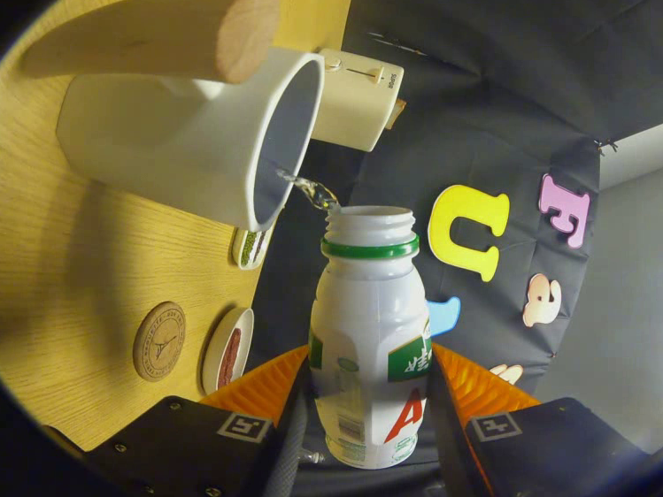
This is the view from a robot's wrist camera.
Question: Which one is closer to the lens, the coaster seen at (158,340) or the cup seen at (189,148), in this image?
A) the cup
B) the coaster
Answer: A) the cup

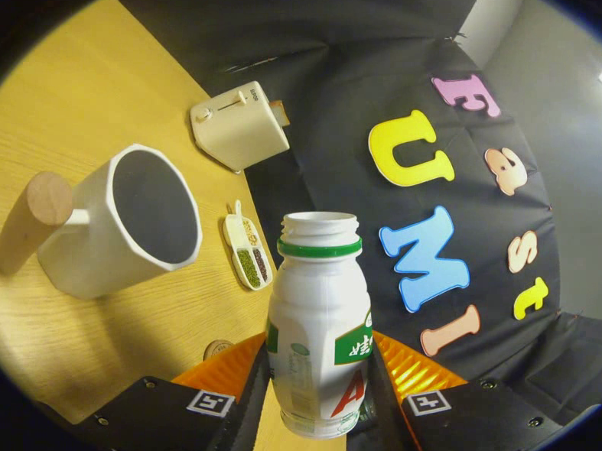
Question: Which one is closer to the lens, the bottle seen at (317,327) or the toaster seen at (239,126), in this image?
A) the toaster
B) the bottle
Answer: B) the bottle

